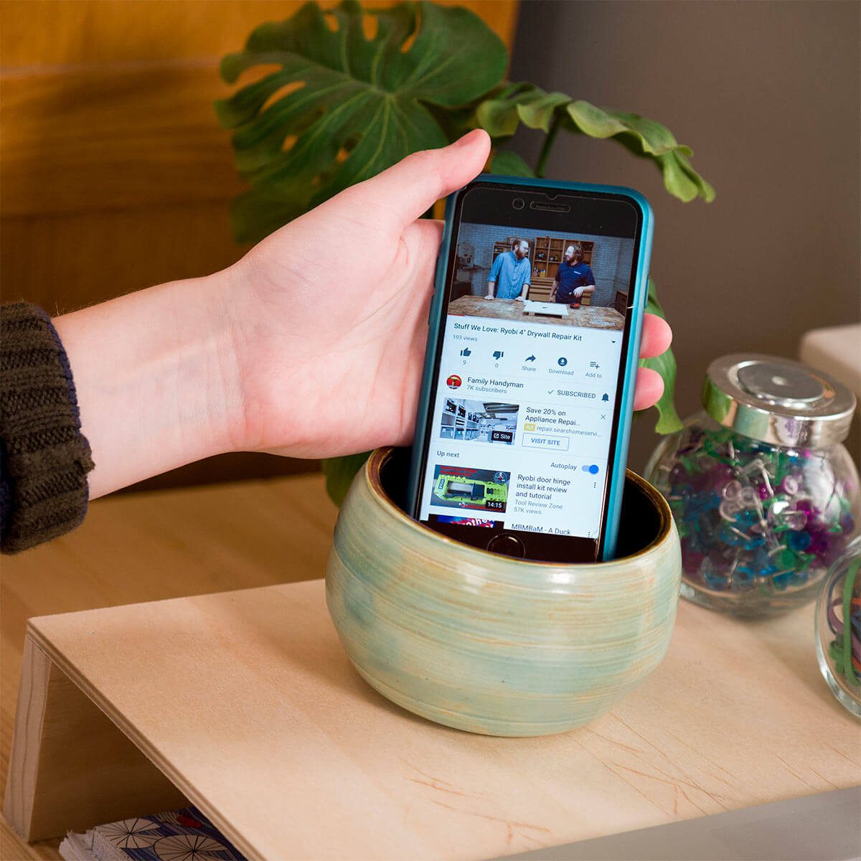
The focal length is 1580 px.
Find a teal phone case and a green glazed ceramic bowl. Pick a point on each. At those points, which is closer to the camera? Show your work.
Teal phone case: pixel (627, 359), depth ≈ 55.5 cm
Green glazed ceramic bowl: pixel (496, 614), depth ≈ 50.3 cm
Comparison: 50.3 < 55.5
Answer: green glazed ceramic bowl
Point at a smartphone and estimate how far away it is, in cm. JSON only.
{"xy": [531, 367], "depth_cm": 55.7}
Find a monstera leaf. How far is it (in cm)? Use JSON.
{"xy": [594, 126], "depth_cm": 68.0}
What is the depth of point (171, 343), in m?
0.594
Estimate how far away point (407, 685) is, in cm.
52.3
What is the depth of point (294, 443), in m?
0.616
